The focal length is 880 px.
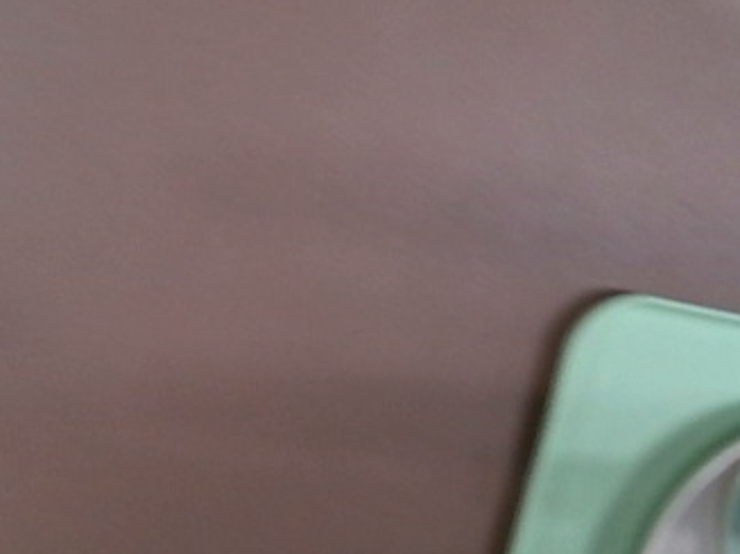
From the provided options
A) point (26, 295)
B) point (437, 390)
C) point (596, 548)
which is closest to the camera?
point (26, 295)

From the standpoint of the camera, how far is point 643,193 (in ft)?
1.362

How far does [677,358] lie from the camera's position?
1.421 feet

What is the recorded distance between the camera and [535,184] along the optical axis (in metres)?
0.400

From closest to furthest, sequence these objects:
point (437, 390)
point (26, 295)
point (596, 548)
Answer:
point (26, 295) < point (437, 390) < point (596, 548)

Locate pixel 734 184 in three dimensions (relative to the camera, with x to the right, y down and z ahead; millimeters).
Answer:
(173, -44, 427)

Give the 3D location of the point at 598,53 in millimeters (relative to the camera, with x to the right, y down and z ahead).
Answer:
(101, -99, 399)

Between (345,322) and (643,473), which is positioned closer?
(345,322)

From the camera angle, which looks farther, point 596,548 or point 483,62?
point 596,548

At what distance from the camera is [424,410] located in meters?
0.403

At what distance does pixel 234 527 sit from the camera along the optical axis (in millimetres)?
388

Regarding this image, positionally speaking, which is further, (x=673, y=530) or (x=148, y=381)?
(x=673, y=530)

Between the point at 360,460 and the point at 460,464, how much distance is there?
49mm

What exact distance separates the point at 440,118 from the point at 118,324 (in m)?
0.162

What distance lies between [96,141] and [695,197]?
27.4 cm

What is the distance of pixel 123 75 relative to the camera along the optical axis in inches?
13.70

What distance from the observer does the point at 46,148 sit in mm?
344

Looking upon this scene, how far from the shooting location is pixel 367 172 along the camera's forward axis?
1.245 ft

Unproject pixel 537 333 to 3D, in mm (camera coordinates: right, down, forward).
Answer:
(78, 27, 412)

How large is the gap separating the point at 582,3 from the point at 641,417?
0.646 ft

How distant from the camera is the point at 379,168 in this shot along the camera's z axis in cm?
38.0

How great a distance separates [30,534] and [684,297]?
32.1 cm

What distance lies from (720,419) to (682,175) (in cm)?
12.7
